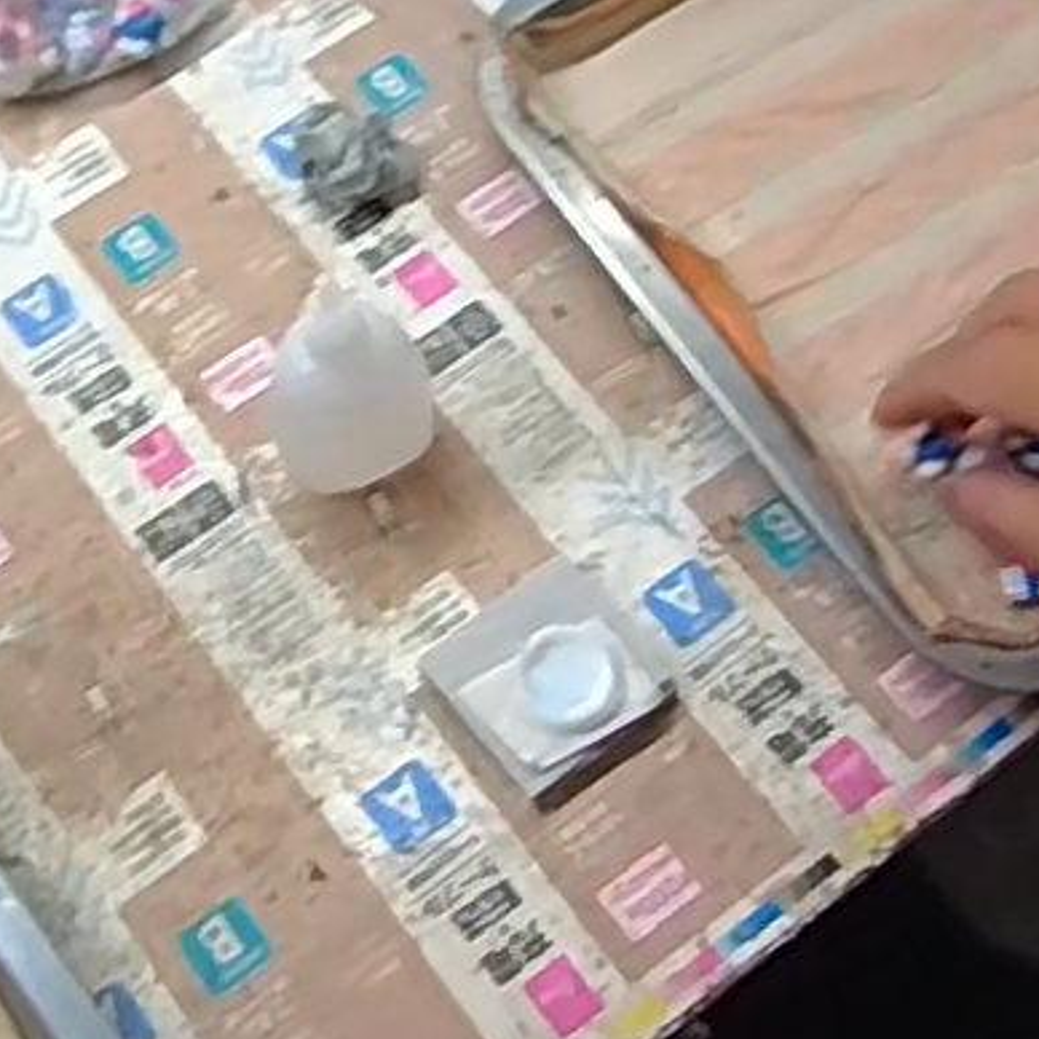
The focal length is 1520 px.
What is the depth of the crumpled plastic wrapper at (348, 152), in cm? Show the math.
Edge pixels: (295, 159), (415, 159)
True span ≈ 3.7 cm
Span in the image = 415 - 295 = 120 px
Distance from the camera = focal length * true span / span in the image = 1520 * 3.7 / 120 = 46.9 cm
